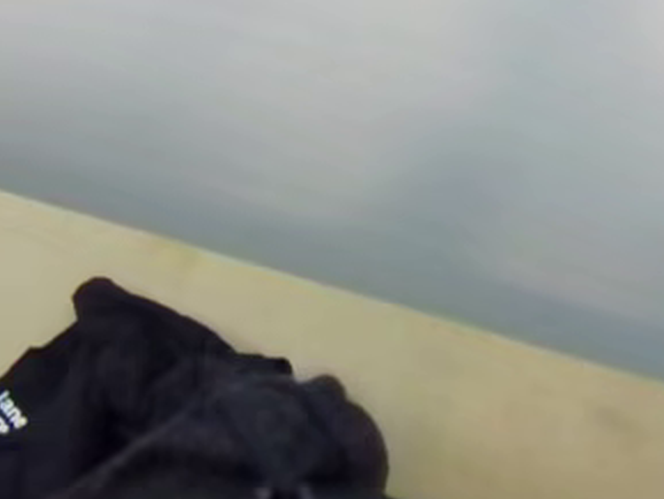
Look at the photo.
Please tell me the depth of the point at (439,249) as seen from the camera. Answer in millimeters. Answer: 624 millimeters or so.
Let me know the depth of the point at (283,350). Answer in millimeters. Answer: The camera is 473 millimeters from the point at (283,350).
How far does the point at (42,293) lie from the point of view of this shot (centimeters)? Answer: Estimated at 49.2 centimeters.
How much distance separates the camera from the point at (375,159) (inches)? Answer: The point at (375,159) sits about 23.1 inches away.
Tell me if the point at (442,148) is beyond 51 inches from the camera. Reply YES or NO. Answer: NO
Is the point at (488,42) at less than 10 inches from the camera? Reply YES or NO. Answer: NO
